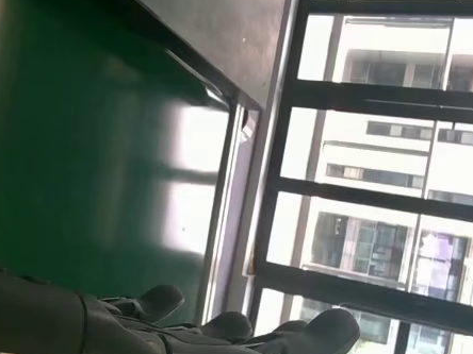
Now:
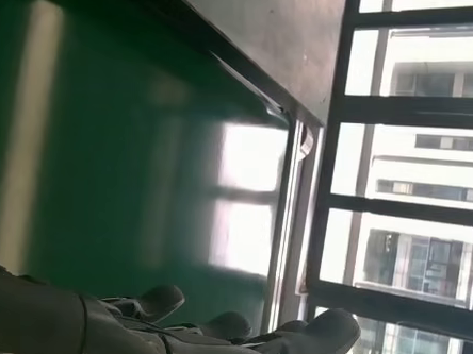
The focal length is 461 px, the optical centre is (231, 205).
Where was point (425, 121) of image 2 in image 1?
[373, 109]
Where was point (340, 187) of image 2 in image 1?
[290, 171]
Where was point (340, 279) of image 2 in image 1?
[288, 261]
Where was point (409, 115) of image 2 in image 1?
[359, 102]
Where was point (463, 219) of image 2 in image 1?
[407, 205]
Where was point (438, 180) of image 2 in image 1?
[386, 166]
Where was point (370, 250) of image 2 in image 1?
[318, 233]
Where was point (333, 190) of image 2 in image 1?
[283, 174]
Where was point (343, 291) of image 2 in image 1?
[290, 273]
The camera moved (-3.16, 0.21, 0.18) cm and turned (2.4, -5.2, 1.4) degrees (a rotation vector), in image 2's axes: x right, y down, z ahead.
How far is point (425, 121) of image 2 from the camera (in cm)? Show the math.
Same point in image 1: (373, 109)
Lens distortion: small
Corrected for the turn = (373, 109) rotated by (-2.4, 5.2, -1.4) degrees = (417, 122)
Shift in x = 417 - 425 = -8 px, too small to triangulate
Depth ~ 224.7 cm
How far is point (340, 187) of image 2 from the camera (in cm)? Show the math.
Same point in image 1: (290, 171)
Lens distortion: small
Corrected for the turn = (290, 171) rotated by (-2.4, 5.2, -1.4) degrees = (332, 188)
Shift in x = 332 - 340 = -8 px, too small to triangulate
Depth ~ 240.7 cm
